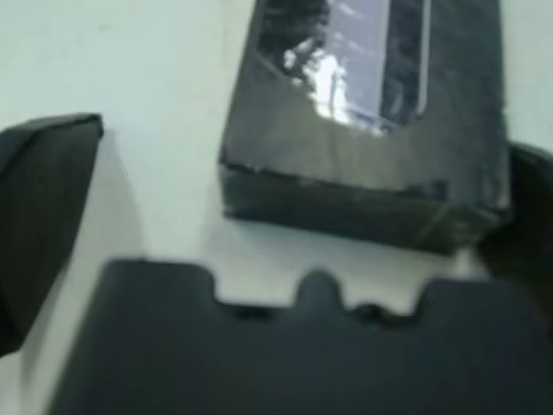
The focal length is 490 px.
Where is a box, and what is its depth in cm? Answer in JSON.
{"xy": [366, 129], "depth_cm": 9.9}
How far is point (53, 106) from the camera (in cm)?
12.2
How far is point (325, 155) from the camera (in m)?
0.096
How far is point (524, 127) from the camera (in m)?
0.126
